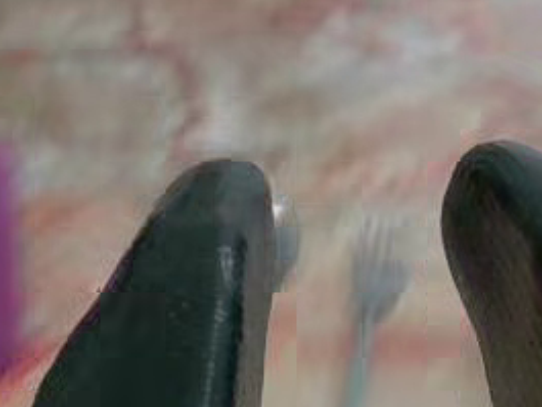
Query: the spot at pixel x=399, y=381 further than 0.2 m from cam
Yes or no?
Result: Yes.
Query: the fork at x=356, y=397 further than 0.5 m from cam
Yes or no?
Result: No.
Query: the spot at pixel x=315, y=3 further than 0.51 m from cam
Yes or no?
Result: Yes.
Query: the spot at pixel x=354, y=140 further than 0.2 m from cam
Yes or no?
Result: Yes.
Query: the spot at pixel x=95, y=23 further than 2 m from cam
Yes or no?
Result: No.
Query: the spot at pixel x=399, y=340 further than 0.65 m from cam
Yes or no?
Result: No.
